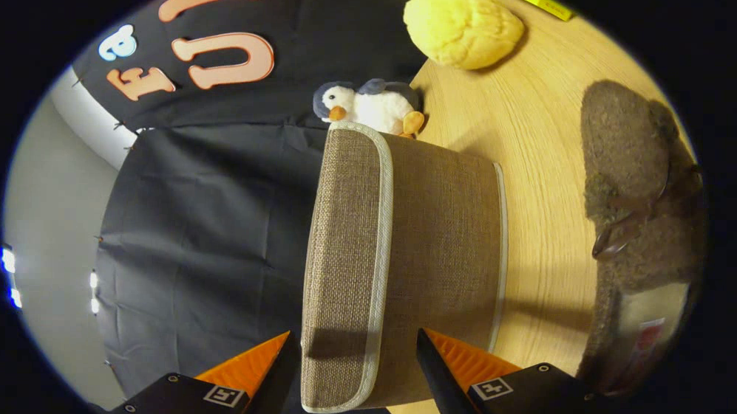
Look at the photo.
Report the depth value at point (426, 225).
Close to 18.4 centimeters.
How far off is the wooden table at (540, 145) from whoever took this picture?
That's 18.0 centimeters.
Point (179, 210) or point (355, 130): which one is farther away from the camera?
Point (179, 210) is further away.
Tell me if the storage box at (437, 270) is nearer to the camera than 7.1 centimeters.
nope
Depth check: which is nearer the camera, point (158, 286) or point (528, 330)?
Point (528, 330) is nearer the lens.
Length of the straight line joining point (158, 286) and point (179, 210)?
Around 39.3 centimeters.
